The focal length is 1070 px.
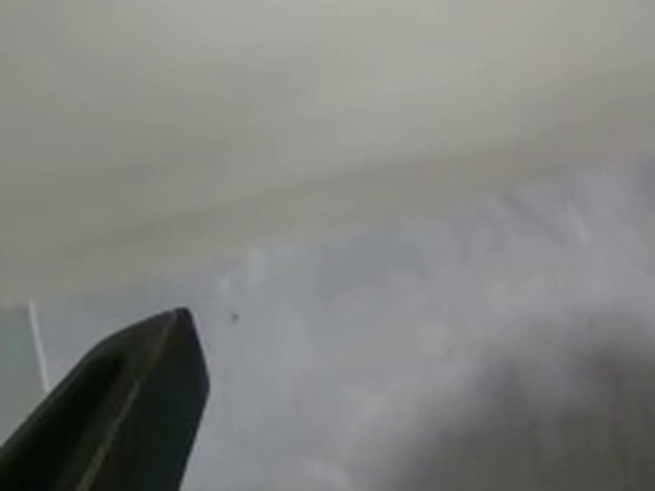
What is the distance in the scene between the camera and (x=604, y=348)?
0.647 m

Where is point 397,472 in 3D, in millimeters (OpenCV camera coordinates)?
(45, 144, 668)

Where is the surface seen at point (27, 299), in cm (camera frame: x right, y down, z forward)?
(-18.0, 3.6, 69.6)

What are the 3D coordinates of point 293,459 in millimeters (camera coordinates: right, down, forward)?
(-21, 137, 682)

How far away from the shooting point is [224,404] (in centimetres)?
69.5

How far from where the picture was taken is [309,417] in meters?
0.681

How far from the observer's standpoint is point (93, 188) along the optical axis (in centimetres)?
49.1

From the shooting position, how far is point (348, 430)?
67.6cm

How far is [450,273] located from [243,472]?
7.25 inches

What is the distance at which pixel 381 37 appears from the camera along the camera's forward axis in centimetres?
37.4

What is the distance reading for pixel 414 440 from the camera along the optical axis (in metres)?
0.667

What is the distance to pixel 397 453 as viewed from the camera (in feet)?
2.194

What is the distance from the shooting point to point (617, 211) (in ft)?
2.143
